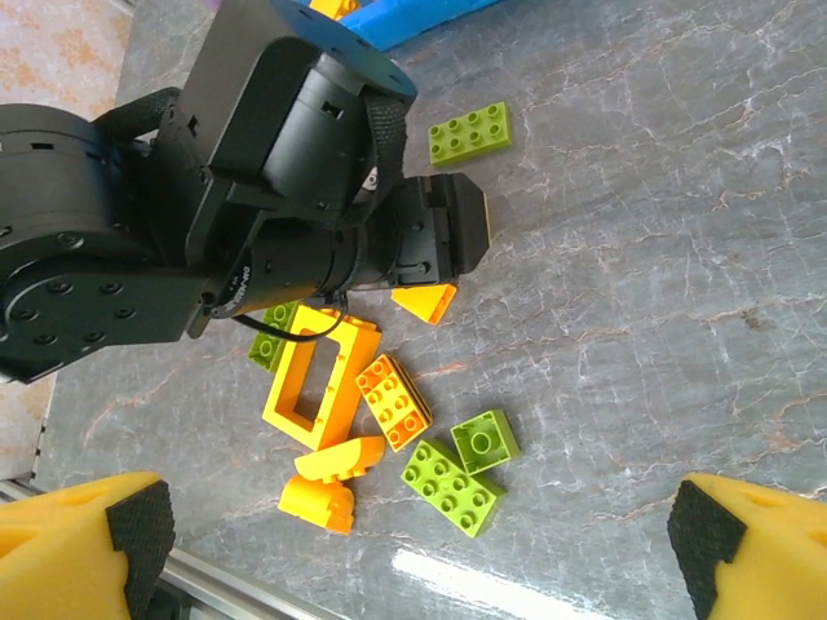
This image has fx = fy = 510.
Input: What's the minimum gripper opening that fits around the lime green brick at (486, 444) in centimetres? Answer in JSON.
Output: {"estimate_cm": 3.6}
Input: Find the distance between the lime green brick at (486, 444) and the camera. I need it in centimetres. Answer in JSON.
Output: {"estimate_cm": 32.5}
